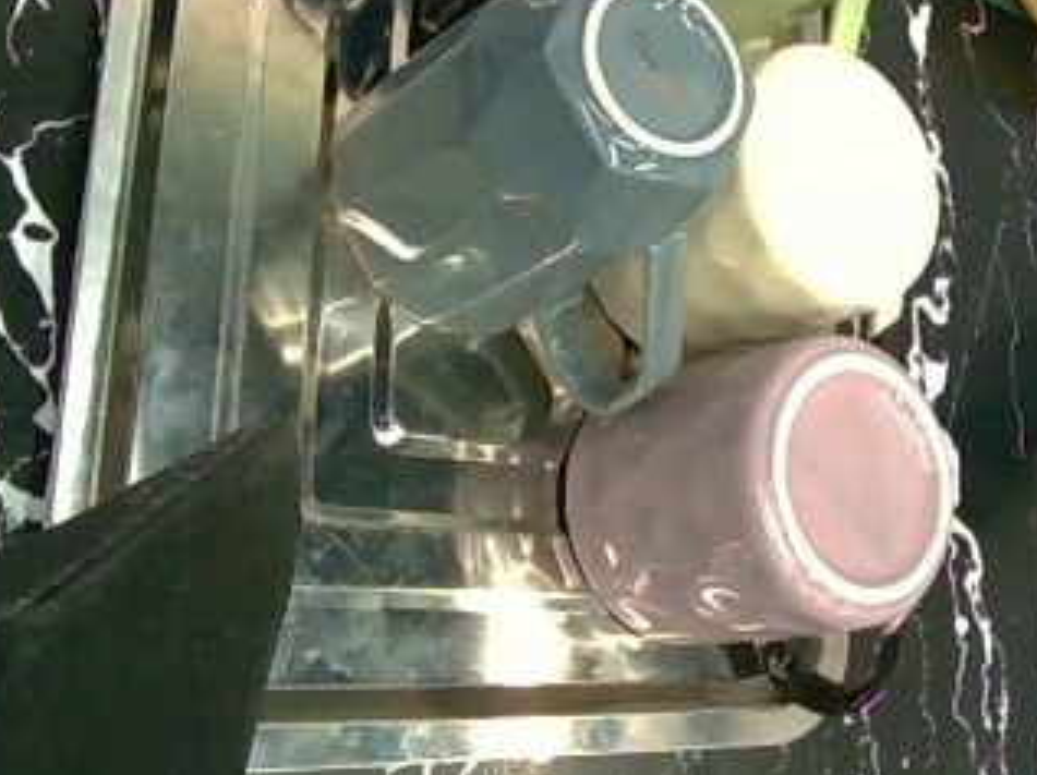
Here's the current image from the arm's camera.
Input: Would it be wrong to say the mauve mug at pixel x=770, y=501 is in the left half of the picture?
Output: yes
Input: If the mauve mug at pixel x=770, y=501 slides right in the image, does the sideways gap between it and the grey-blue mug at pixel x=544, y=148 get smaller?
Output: no
